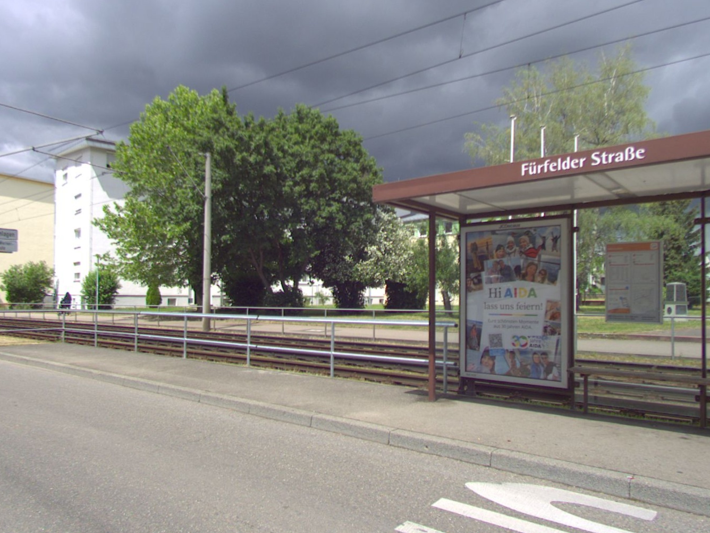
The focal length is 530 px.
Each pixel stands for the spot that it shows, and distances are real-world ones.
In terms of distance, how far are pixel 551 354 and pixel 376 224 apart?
24.0 metres

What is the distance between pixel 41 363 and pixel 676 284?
1054 centimetres

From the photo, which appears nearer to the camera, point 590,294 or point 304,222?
point 590,294

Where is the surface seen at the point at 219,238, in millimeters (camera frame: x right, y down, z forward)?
(-7449, -1494, 28657)

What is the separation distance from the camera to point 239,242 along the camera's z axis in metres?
26.2

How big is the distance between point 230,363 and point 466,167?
27.1ft

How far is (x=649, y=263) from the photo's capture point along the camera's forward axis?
558cm

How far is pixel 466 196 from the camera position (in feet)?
22.6

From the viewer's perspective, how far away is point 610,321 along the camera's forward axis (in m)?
5.78

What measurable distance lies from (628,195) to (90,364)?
903 centimetres

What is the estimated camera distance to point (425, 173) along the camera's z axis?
5266mm

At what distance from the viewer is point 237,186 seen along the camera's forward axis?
80.7 feet

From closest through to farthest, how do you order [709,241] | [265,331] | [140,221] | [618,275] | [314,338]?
[709,241] → [618,275] → [314,338] → [265,331] → [140,221]

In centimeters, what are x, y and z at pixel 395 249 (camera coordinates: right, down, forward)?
(213, -92, 2894)

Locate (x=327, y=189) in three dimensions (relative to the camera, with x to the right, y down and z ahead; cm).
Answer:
(-138, -371, 2639)

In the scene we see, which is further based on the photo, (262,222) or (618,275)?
(262,222)

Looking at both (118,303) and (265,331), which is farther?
(118,303)

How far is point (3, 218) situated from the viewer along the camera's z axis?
184ft

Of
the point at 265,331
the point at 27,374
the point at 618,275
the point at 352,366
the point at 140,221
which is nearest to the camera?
the point at 618,275

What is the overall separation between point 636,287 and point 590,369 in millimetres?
951

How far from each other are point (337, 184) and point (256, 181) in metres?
5.79

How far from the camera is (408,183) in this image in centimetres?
550

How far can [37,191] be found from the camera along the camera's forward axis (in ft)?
193
